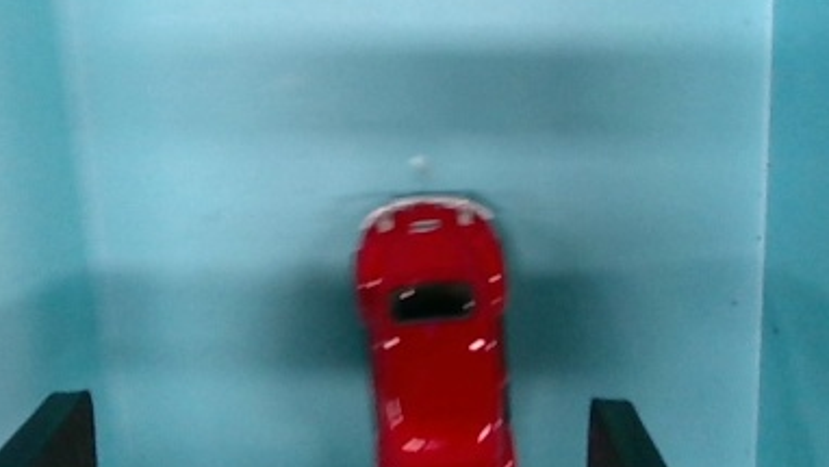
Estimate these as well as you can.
Input: How much more must the gripper move forward for its fingers to be level with the glossy red beetle toy at (439,387)?
Output: Roughly 3.1 inches ahead of the tips.
Input: In which direction and by how much should the end effector translate sideways to align with the glossy red beetle toy at (439,387)?
Output: Roughly 0.9 inches right.
